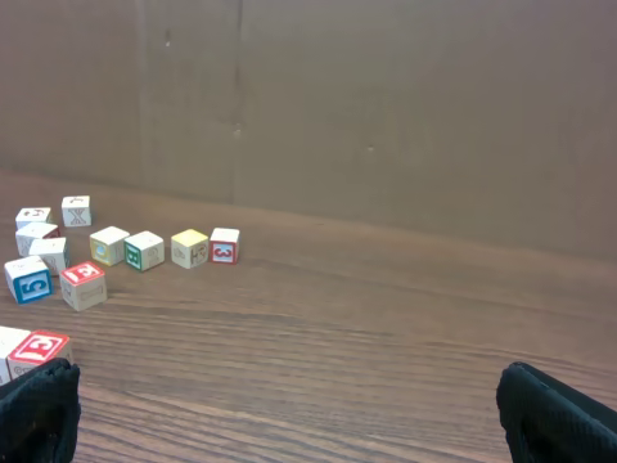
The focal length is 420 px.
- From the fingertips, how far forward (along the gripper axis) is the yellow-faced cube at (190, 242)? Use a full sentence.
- The forward offset of the yellow-faced cube at (190, 242) from the gripper's fingertips along the tool axis is 13.3 inches.
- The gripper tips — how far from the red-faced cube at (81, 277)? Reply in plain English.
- Straight-line range from the fingertips to the red-faced cube at (81, 277): 13.7 inches.
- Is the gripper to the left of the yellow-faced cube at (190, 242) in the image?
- no
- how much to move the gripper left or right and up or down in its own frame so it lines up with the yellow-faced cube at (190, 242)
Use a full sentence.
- In the tool frame, pointing the fingers straight at the yellow-faced cube at (190, 242) calls for a shift of 4.8 inches left and 5.2 inches down.
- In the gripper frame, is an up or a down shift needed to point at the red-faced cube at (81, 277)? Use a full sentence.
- To aim directly at the red-faced cube at (81, 277), the end effector must shift, in its own frame, down.
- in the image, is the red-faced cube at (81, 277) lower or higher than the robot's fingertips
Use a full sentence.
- The red-faced cube at (81, 277) is higher in the image.
